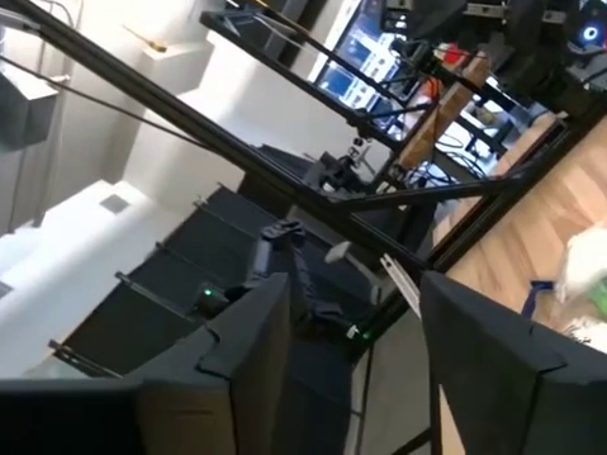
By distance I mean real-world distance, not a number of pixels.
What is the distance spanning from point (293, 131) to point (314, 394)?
266.8 cm

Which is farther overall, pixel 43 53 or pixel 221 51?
pixel 221 51

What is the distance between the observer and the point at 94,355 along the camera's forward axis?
220.0 centimetres

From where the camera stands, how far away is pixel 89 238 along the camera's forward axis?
3994 millimetres

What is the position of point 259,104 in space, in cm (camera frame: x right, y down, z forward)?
(-45.6, -128.5, 435.0)

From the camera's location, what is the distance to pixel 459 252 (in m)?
0.703

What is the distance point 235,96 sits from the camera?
173.10 inches

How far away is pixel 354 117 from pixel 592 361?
2.150 m

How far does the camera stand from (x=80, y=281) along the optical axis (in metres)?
3.675

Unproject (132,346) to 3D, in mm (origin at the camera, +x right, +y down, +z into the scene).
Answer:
(-945, 661, 2344)

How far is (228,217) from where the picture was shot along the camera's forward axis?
3.519 m

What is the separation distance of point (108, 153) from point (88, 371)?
2723 mm

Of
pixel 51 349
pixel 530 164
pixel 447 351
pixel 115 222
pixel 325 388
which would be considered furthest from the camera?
pixel 115 222

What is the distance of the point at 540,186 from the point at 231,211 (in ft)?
10.362

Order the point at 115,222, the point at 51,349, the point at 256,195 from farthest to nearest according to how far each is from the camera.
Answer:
1. the point at 115,222
2. the point at 256,195
3. the point at 51,349

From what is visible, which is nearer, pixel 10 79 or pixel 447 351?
pixel 447 351

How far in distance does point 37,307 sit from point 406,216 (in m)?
3.060

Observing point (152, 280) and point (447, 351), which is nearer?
point (447, 351)

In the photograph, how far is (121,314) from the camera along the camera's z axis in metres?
2.478

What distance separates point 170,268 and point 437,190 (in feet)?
8.428

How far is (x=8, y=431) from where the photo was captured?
35 millimetres

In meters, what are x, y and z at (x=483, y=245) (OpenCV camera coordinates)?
(0.292, 0.029, 0.657)

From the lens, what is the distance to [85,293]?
11.914 feet
